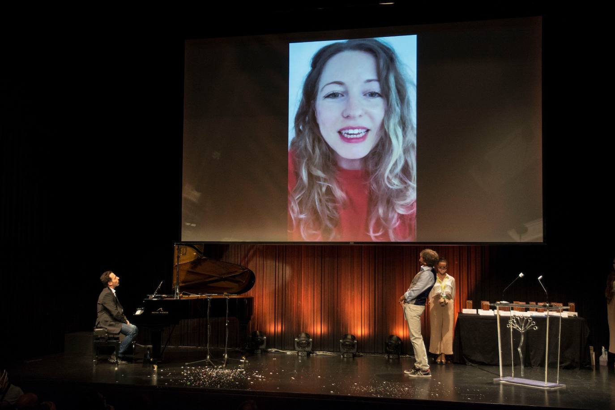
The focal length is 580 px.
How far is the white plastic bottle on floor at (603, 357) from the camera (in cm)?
720.3
